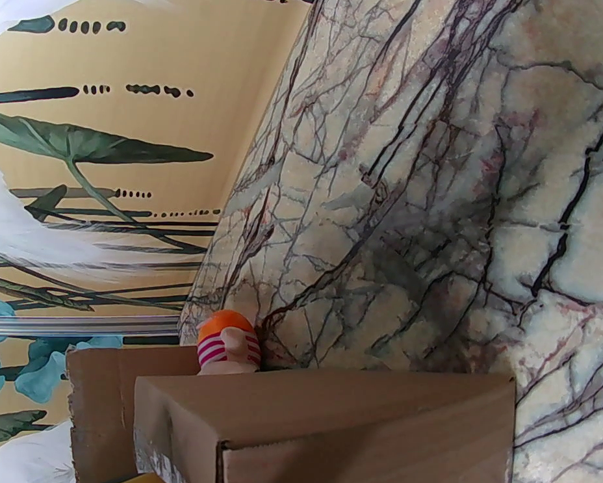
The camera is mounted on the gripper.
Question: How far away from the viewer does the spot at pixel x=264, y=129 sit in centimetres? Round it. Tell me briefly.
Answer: Close to 51 centimeters.

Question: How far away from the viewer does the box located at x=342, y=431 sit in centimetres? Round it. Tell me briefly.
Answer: Close to 14 centimeters.

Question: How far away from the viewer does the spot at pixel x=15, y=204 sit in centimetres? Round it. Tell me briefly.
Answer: Close to 54 centimeters.

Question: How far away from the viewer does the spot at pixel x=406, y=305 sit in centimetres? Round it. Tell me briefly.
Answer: Close to 29 centimeters.

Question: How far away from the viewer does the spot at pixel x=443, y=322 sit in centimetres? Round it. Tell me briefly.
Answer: Close to 26 centimeters.

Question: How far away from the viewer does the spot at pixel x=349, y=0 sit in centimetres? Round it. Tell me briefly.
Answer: Close to 34 centimeters.

